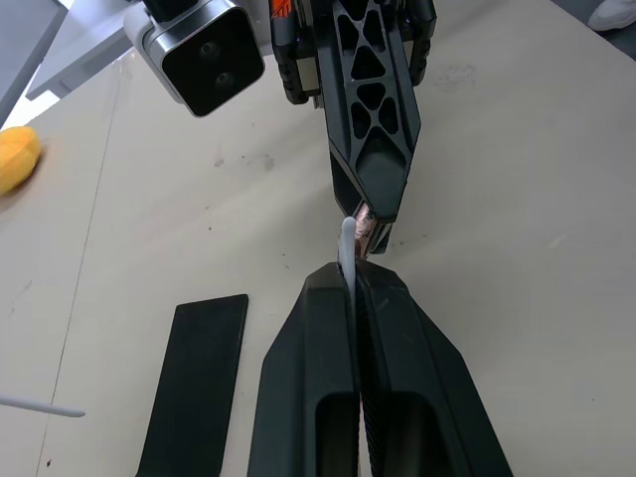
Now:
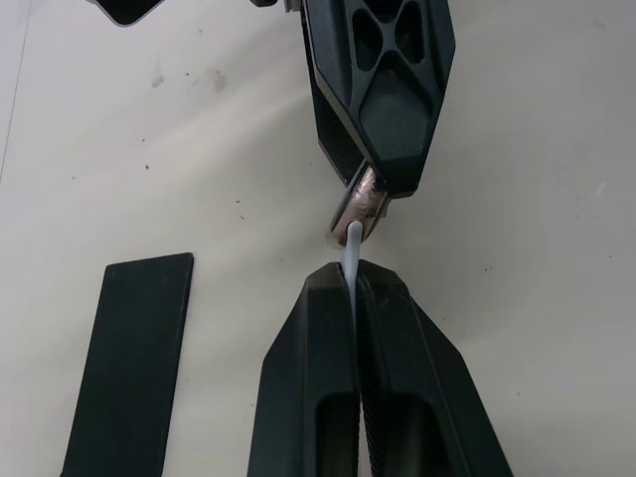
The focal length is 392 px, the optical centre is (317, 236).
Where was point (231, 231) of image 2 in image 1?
[277, 277]
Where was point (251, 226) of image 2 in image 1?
[294, 273]
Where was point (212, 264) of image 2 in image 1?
[262, 303]
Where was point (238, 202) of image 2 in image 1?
[283, 255]
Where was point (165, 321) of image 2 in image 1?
[225, 347]
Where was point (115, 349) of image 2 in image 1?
[184, 370]
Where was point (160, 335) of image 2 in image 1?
[221, 358]
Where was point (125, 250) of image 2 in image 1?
[192, 294]
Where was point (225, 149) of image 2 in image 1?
[272, 215]
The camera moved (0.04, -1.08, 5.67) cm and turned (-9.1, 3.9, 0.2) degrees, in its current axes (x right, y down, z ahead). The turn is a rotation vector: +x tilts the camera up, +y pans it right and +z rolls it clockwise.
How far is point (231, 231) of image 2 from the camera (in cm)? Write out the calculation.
Match in image 1: (277, 277)
Lens distortion: small
Without the rotation = (277, 277) rotated by (9.1, -3.9, -0.2) degrees = (250, 215)
Parallax in x = 250 - 231 = 19 px
Pixels from centre = 250 - 317 = -67 px
Depth = (focal length * move right - pixels from centre * move ahead) / parallax = (392 * 0.04 - (-67) * 5.67) / 19 = (15.68 - (-379.89)) / 19 = 395.57 / 19 = 20.8 cm
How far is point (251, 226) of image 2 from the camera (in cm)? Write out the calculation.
Match in image 1: (294, 273)
Lens distortion: small
Without the rotation = (294, 273) rotated by (9.1, -3.9, -0.2) degrees = (267, 211)
Parallax in x = 267 - 251 = 16 px
Pixels from centre = 267 - 317 = -50 px
Depth = (focal length * move right - pixels from centre * move ahead) / parallax = (392 * 0.04 - (-50) * 5.67) / 16 = (15.68 - (-283.5)) / 16 = 299.18 / 16 = 18.7 cm
